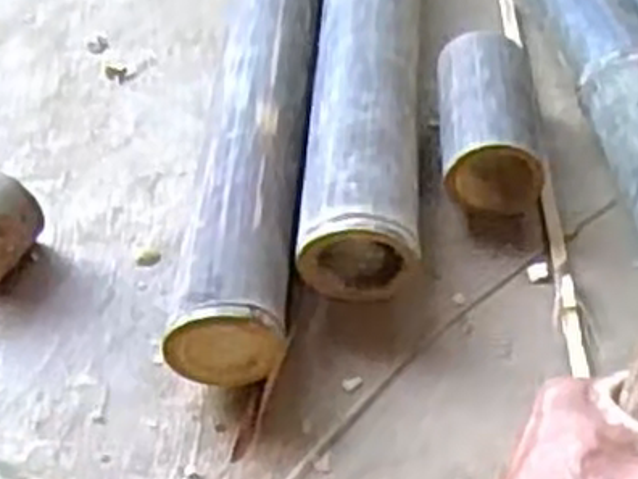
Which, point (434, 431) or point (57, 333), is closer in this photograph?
point (434, 431)

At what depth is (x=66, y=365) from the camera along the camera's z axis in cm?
79.3

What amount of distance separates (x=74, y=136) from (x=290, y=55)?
7.81 inches

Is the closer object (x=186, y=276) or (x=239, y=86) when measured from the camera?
(x=186, y=276)

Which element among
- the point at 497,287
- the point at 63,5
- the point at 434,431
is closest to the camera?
the point at 434,431

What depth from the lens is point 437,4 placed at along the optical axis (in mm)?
1008

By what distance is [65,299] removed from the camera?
2.730ft

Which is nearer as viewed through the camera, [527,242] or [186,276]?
[186,276]

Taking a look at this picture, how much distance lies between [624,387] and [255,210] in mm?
365

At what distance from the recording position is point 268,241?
756 mm

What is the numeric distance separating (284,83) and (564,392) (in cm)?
45.1

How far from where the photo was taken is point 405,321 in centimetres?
77.4

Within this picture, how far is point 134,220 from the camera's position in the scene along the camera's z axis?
866 millimetres

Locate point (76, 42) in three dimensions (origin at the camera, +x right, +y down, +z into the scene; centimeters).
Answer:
(-21.9, -17.7, 101.5)

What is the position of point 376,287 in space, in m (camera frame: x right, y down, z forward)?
(0.040, 0.034, 0.782)

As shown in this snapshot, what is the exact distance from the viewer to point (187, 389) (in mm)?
771

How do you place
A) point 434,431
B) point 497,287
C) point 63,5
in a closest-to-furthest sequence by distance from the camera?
point 434,431
point 497,287
point 63,5

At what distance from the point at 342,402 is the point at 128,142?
310 mm

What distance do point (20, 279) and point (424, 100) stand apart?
0.336 metres

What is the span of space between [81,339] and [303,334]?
0.517ft

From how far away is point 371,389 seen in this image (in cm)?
74.9

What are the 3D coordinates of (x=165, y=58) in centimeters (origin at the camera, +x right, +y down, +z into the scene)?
(-13.6, -15.9, 98.8)

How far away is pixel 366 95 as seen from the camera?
81.5cm
